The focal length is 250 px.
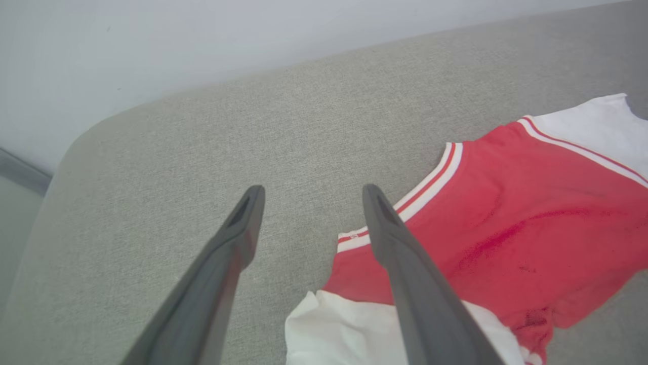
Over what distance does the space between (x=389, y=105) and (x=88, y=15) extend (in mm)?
504

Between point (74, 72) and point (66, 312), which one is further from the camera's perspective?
point (74, 72)

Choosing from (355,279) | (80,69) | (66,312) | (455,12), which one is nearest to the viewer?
(355,279)

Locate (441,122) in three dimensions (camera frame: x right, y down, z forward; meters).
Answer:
(0.128, -0.054, 0.264)

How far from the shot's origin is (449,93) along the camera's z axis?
0.944ft

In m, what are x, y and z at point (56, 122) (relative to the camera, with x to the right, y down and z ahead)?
(-0.585, -0.111, 0.513)

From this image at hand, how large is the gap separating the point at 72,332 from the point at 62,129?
553 mm

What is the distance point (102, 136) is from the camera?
1.088 feet

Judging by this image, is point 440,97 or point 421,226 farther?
point 440,97

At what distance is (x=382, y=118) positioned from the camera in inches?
10.90

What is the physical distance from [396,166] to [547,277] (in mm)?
136

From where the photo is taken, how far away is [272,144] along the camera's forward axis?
273 millimetres

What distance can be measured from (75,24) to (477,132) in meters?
0.622

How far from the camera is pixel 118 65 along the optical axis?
0.455 meters

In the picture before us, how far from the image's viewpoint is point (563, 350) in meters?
0.160

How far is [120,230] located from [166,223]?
0.166ft

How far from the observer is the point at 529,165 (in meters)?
0.197

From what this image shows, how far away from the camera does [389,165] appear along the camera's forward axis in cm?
24.2

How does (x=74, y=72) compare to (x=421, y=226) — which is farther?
(x=74, y=72)

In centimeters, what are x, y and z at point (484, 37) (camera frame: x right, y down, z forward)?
(23.8, -19.9, 35.3)

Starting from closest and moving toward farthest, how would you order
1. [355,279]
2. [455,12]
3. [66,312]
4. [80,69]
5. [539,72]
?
[355,279] < [66,312] < [539,72] < [80,69] < [455,12]

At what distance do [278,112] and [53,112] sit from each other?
1.811 ft

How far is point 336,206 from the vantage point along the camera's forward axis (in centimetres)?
22.5
